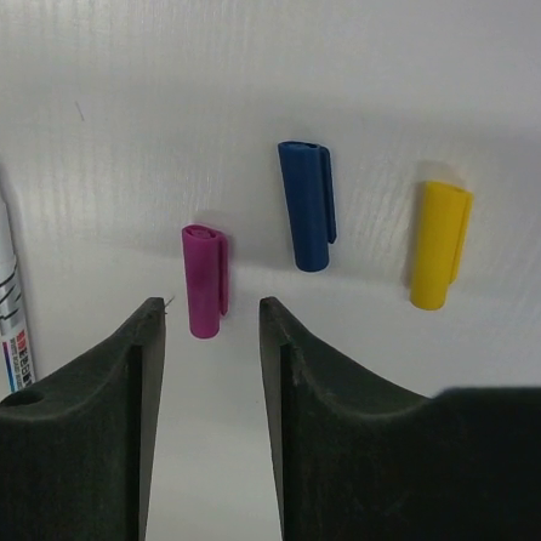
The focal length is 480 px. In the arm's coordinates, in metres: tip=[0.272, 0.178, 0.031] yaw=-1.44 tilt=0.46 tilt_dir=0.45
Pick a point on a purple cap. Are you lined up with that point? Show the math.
Purple cap: at (205, 246)
Going straight down, the gripper lands at: (218, 284)
Offset right in the image ≈ -0.004 m
Offset up in the image ≈ 0.015 m
Image right, in the arm's axes = (cos(yaw), sin(yaw)) = (cos(-1.44), sin(-1.44)) = (0.130, -0.991)
Image up, in the arm's axes = (-sin(yaw), cos(yaw)) = (0.991, 0.130)
Move = offset right × image right + offset up × image up = -0.004 × (0.130, -0.991) + 0.015 × (0.991, 0.130) = (0.014, 0.006) m
New position = tip + move = (0.272, 0.178) + (0.014, 0.006) = (0.286, 0.184) m
Length of the move = √(0.014² + 0.006²) = 0.015 m
Lined up (within 0.02 m)? 0.015 < 0.02, so yes
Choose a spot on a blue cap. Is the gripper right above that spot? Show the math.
Blue cap: at (306, 164)
Going straight down, the gripper lands at: (218, 284)
Offset right in the image ≈ 0.026 m
Offset up in the image ≈ 0.043 m
Image right, in the arm's axes = (cos(yaw), sin(yaw)) = (cos(-1.44), sin(-1.44)) = (0.130, -0.991)
Image up, in the arm's axes = (-sin(yaw), cos(yaw)) = (0.991, 0.130)
Move = offset right × image right + offset up × image up = 0.026 × (0.130, -0.991) + 0.043 × (0.991, 0.130) = (0.046, -0.020) m
New position = tip + move = (0.272, 0.178) + (0.046, -0.020) = (0.318, 0.158) m
Length of the move = √(0.046² + (-0.020)²) = 0.050 m
Lined up (within 0.02 m)? 0.050 ≥ 0.02, so no
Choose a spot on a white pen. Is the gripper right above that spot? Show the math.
White pen: at (6, 286)
Going straight down, the gripper lands at: (218, 284)
Offset right in the image ≈ -0.080 m
Offset up in the image ≈ -0.007 m
Image right, in the arm's axes = (cos(yaw), sin(yaw)) = (cos(-1.44), sin(-1.44)) = (0.130, -0.991)
Image up, in the arm's axes = (-sin(yaw), cos(yaw)) = (0.991, 0.130)
Move = offset right × image right + offset up × image up = -0.080 × (0.130, -0.991) + (-0.007) × (0.991, 0.130) = (-0.017, 0.078) m
New position = tip + move = (0.272, 0.178) + (-0.017, 0.078) = (0.255, 0.256) m
Length of the move = √((-0.017)² + 0.078²) = 0.080 m
Lined up (within 0.02 m)? 0.080 ≥ 0.02, so no
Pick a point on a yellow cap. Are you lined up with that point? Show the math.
Yellow cap: at (445, 206)
Going straight down, the gripper lands at: (218, 284)
Offset right in the image ≈ 0.067 m
Offset up in the image ≈ 0.032 m
Image right, in the arm's axes = (cos(yaw), sin(yaw)) = (cos(-1.44), sin(-1.44)) = (0.130, -0.991)
Image up, in the arm's axes = (-sin(yaw), cos(yaw)) = (0.991, 0.130)
Move = offset right × image right + offset up × image up = 0.067 × (0.130, -0.991) + 0.032 × (0.991, 0.130) = (0.040, -0.062) m
New position = tip + move = (0.272, 0.178) + (0.040, -0.062) = (0.312, 0.116) m
Length of the move = √(0.040² + (-0.062)²) = 0.074 m
Lined up (within 0.02 m)? 0.074 ≥ 0.02, so no
